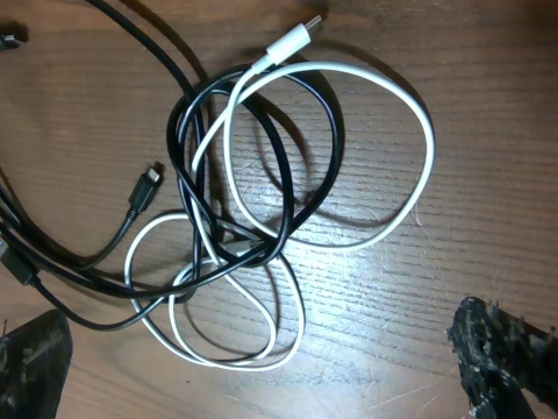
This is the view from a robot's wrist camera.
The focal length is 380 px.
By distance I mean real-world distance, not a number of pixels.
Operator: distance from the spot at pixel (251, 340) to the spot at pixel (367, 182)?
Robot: 0.12m
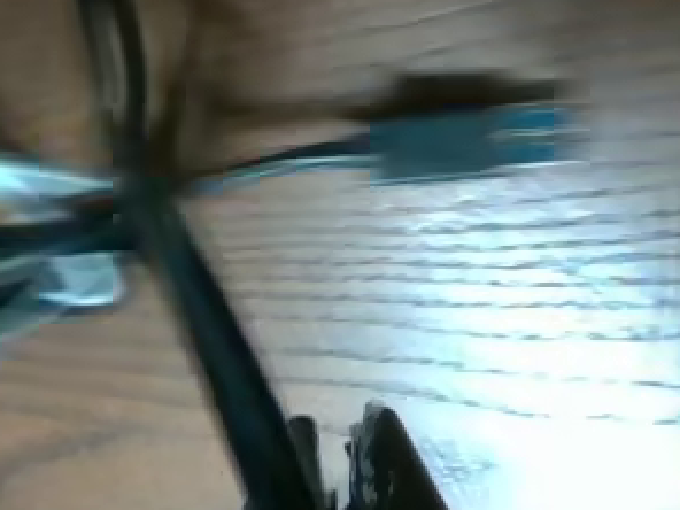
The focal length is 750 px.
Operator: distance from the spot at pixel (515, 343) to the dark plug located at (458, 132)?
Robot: 0.05m
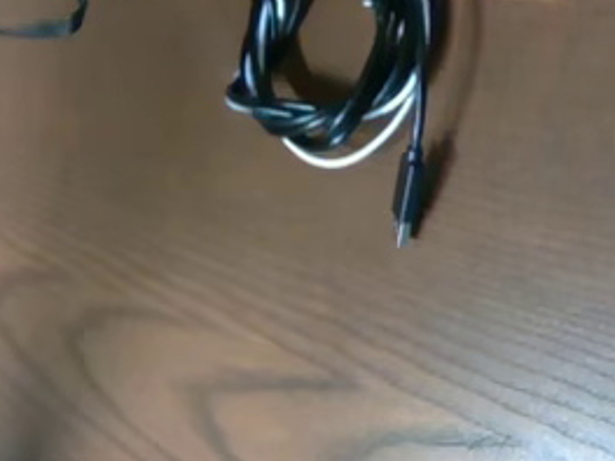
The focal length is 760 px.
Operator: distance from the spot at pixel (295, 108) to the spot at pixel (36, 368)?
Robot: 0.26m
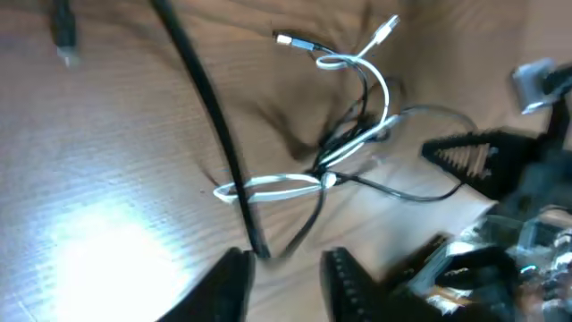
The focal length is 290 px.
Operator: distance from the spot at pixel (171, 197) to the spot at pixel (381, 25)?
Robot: 0.30m
